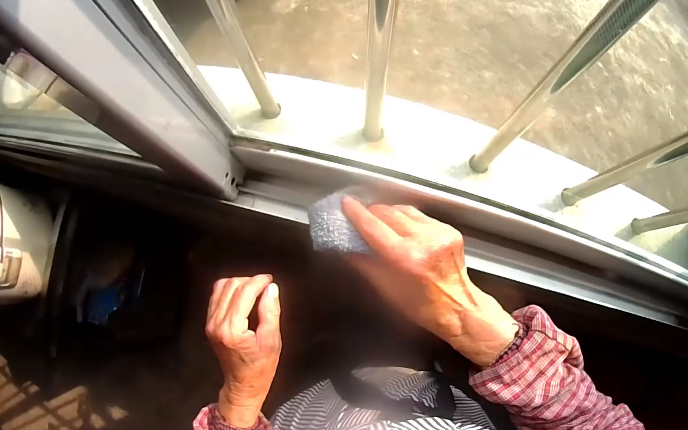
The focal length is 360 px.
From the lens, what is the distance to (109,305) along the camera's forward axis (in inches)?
37.26

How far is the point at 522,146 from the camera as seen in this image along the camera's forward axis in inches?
18.14

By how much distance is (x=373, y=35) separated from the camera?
5.222ft

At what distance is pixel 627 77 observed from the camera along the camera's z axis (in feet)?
5.015

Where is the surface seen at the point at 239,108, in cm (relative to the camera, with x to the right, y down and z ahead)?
(-14.8, -15.2, 47.6)

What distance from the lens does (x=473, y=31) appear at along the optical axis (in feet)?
5.308

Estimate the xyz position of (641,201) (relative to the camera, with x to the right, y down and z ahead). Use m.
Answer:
(0.472, -0.039, 0.430)

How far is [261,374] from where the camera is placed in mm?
308

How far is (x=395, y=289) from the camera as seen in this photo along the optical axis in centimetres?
29.2

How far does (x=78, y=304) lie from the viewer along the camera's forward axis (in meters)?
0.793

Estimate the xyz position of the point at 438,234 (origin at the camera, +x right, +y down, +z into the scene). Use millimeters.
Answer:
(75, 15, 280)

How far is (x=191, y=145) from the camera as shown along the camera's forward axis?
26.7 cm
